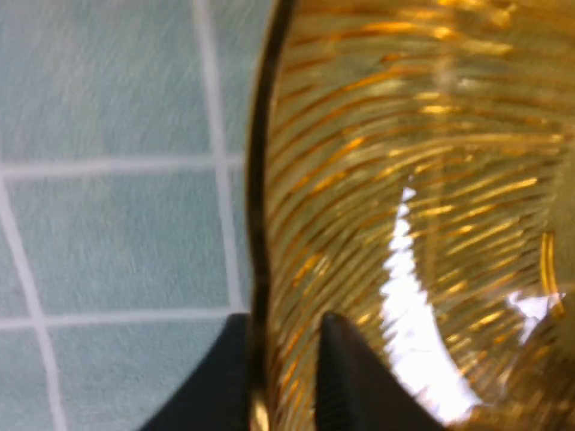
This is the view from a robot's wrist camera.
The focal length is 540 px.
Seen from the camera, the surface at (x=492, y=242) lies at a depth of 13.0 cm.
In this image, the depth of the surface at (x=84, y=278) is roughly 12.7 cm.
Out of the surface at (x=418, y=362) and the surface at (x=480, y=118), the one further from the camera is the surface at (x=418, y=362).
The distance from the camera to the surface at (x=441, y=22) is 11.0 cm.
